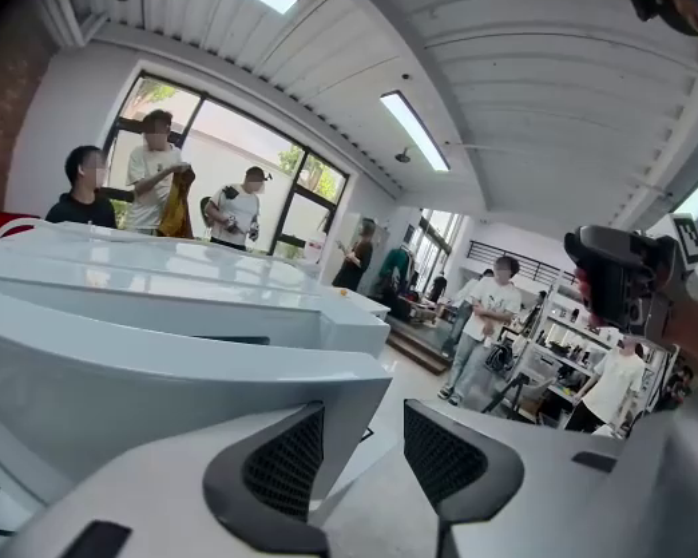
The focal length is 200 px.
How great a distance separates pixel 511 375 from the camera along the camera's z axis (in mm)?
2054

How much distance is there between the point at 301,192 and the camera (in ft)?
11.07

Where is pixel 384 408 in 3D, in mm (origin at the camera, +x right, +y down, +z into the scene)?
(339, 1274, 1725)

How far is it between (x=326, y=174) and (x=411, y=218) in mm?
2465

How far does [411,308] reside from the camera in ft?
13.73

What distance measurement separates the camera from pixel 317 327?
204mm

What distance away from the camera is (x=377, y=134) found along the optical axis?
2671 millimetres

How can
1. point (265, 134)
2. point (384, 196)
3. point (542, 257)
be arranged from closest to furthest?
point (265, 134), point (384, 196), point (542, 257)

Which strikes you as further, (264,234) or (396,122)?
(264,234)

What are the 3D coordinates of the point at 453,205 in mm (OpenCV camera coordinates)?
(1968, -1447, 3508)

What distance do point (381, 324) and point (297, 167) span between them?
3.59 m

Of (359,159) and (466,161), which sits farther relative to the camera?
(359,159)

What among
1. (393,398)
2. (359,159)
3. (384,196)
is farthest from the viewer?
(384,196)

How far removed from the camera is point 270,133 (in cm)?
273.3

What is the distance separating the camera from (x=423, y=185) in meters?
3.77

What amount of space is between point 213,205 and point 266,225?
4.596 feet

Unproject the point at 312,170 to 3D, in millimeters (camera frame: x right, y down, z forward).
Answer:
(-648, -1893, 3353)

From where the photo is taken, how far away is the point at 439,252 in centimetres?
591.2

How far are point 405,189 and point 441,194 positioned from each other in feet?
2.84

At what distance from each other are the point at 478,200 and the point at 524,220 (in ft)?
2.95

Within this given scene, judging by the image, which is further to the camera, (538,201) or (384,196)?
(384,196)

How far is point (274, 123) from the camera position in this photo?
2.60 m

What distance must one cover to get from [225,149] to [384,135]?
7.367 ft
